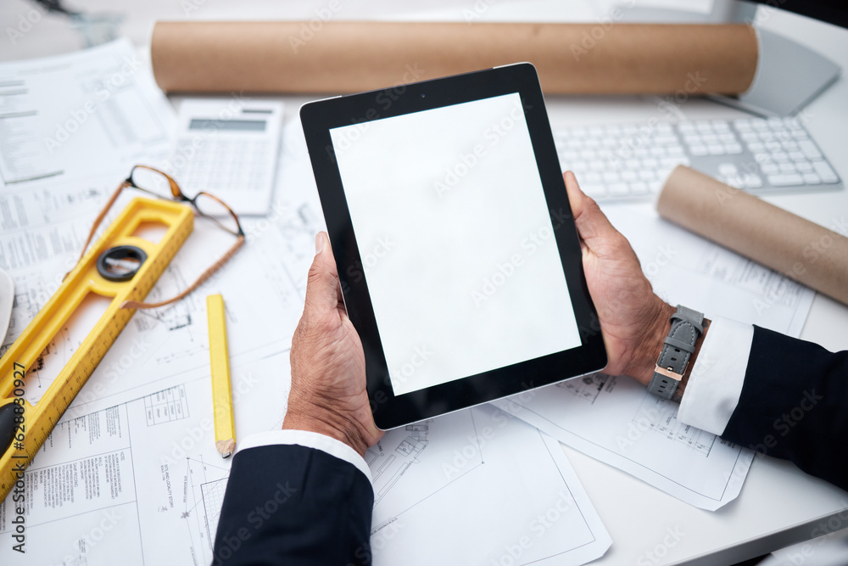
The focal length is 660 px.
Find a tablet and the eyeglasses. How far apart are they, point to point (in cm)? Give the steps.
Tablet: at (453, 241), depth ≈ 47.9 cm
Eyeglasses: at (175, 193), depth ≈ 57.8 cm
Offset in the image plane ≈ 24.3 cm
Depth offset = 57.8 - 47.9 = 9.9 cm
Distance = sqrt(offset in the image plane^2 + depth offset^2) = sqrt(24.3^2 + 9.9^2) = 26.2 cm
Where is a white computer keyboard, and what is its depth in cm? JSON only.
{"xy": [696, 148], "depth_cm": 64.1}
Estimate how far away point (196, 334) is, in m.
0.523
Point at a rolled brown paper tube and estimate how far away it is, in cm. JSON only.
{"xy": [452, 55], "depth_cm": 66.0}
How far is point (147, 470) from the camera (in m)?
0.457
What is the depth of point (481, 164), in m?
0.488
